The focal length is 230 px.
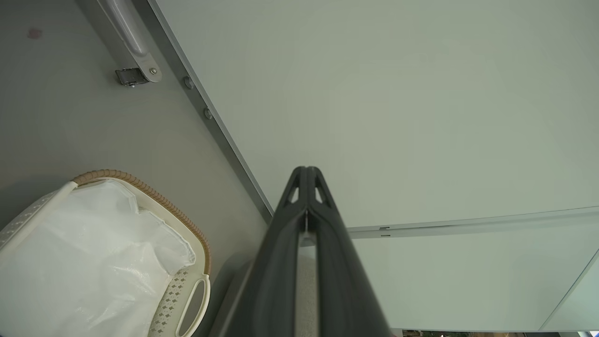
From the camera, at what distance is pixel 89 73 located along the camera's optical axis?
0.428 meters

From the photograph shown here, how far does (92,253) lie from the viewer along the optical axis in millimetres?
343

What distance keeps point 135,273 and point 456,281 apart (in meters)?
1.114

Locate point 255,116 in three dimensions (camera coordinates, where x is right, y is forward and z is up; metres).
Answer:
(-0.124, 0.641, 0.124)

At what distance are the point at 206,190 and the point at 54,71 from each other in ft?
1.369

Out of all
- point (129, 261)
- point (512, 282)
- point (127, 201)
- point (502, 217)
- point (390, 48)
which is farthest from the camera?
point (512, 282)

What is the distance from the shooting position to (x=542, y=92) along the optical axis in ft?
1.509

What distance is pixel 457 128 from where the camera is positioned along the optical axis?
21.68 inches

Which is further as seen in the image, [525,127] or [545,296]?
[545,296]

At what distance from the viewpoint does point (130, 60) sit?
19.53 inches

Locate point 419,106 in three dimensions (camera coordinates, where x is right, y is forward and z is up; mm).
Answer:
(284, 541, 130)

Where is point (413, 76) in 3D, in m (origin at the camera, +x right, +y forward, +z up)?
(0.254, 0.506, 0.187)

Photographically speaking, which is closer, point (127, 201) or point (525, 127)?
point (127, 201)

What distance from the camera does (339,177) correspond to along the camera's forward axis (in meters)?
0.715

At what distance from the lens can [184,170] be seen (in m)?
0.608

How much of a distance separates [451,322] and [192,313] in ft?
4.326

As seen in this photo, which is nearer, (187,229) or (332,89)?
(187,229)

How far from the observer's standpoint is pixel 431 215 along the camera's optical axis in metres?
0.741

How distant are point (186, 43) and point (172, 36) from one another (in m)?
0.037

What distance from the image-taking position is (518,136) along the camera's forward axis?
0.526m

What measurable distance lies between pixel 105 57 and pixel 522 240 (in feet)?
4.114

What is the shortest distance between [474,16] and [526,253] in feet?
2.642

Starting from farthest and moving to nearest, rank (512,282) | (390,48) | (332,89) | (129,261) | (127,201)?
(512,282) > (332,89) > (390,48) > (129,261) > (127,201)
